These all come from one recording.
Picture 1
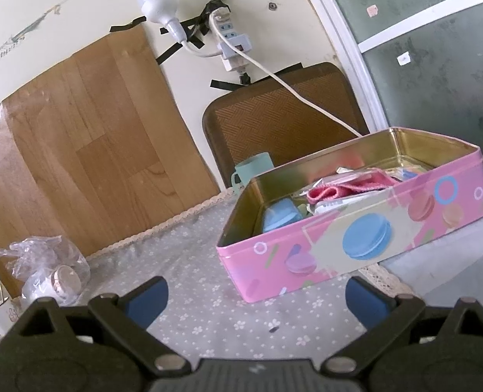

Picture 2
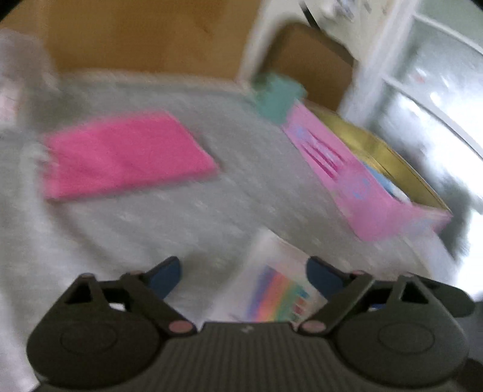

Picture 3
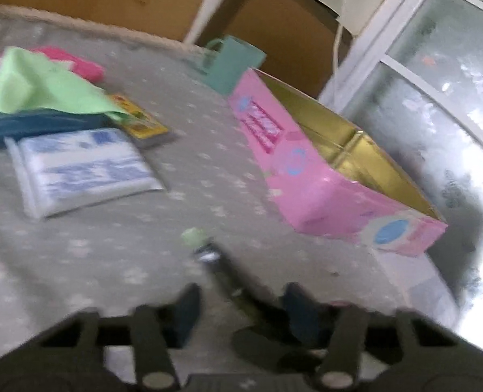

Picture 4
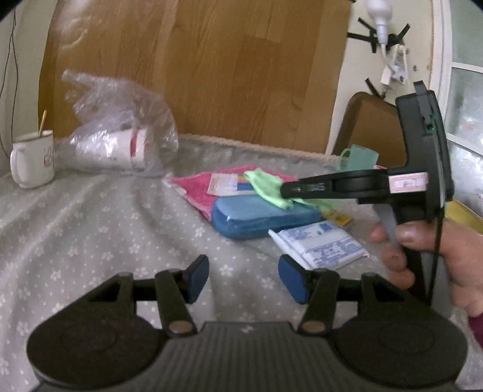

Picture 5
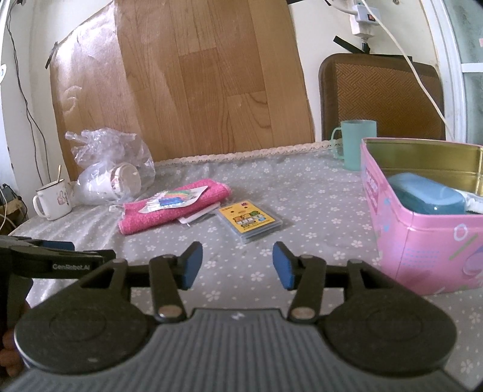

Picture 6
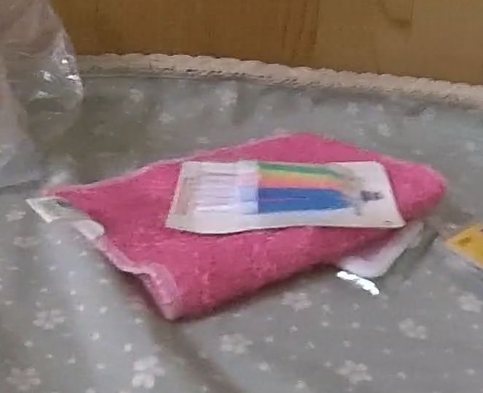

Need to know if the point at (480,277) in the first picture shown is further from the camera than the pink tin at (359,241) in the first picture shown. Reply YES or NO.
NO

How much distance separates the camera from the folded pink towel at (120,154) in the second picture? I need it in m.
0.186

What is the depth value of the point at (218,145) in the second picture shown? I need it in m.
0.299

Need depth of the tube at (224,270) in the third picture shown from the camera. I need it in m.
0.179

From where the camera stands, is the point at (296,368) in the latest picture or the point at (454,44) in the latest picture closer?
point at (296,368) in the latest picture

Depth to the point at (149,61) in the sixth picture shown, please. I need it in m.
0.416

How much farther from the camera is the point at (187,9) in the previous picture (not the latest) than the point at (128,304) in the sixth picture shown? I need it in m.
0.169

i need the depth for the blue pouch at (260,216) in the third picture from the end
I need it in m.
0.223

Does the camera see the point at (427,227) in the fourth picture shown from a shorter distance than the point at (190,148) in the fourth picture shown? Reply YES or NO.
YES

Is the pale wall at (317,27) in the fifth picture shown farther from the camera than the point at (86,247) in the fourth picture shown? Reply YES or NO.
YES

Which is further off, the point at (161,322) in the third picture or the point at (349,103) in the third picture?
point at (349,103) in the third picture

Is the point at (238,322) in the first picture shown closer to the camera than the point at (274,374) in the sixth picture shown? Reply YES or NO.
NO

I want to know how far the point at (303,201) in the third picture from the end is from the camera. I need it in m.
0.259

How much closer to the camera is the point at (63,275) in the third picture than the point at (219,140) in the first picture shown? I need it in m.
0.485

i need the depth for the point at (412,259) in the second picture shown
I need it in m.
0.261

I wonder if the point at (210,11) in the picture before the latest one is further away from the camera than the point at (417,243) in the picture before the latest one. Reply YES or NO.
YES

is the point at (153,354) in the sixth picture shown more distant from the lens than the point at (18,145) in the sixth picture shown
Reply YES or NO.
NO

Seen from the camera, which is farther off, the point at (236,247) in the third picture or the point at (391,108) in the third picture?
point at (391,108) in the third picture

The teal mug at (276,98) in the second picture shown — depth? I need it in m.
0.433

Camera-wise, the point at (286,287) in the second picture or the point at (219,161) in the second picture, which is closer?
point at (286,287) in the second picture

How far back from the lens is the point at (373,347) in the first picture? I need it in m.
0.057

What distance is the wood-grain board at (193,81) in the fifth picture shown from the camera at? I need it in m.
0.442

